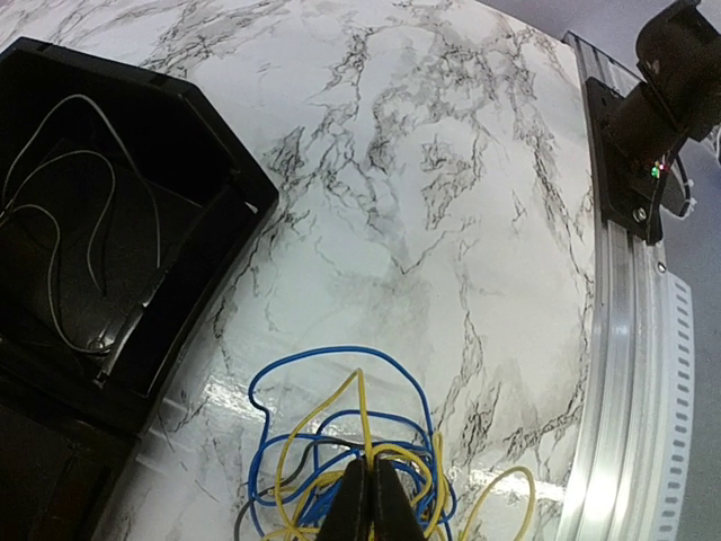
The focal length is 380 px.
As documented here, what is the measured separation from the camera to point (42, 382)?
86 millimetres

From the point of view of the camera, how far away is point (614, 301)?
0.732ft

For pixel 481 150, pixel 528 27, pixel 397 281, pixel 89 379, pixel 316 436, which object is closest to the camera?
pixel 89 379

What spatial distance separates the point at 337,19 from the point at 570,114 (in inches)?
8.81

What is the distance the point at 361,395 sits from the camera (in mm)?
165

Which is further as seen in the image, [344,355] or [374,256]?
[374,256]

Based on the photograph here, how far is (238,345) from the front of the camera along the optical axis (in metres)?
0.17

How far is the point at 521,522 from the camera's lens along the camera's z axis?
158 mm

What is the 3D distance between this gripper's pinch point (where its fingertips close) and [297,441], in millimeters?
73

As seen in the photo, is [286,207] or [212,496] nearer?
[212,496]

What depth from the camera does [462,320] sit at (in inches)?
7.61

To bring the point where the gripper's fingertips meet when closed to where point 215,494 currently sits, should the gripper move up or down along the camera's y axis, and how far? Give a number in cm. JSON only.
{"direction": "down", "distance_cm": 4.2}

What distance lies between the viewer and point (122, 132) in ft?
0.50

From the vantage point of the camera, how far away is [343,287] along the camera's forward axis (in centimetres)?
18.7

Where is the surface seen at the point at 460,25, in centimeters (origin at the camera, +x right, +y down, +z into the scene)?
(9.1, -24.9, 31.1)

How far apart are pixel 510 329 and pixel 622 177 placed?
0.19 meters

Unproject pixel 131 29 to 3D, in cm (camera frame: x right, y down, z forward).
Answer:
(-20.4, -21.4, 23.6)

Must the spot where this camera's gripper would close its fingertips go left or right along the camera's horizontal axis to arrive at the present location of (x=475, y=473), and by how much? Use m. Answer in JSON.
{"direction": "right", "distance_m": 0.052}

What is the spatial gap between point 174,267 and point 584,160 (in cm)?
30.0

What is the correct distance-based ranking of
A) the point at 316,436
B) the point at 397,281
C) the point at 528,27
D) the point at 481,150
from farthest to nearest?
the point at 528,27 > the point at 481,150 > the point at 397,281 > the point at 316,436

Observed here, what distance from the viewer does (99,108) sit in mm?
138

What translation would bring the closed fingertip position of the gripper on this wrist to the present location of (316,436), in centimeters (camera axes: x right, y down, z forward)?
(-2.4, 1.7, 6.5)

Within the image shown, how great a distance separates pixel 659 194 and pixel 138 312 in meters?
0.38

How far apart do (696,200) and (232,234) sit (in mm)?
452

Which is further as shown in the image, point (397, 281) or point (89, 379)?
point (397, 281)

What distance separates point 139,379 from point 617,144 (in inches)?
14.63

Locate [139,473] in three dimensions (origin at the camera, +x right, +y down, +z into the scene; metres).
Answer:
(-0.103, 0.088, 0.135)
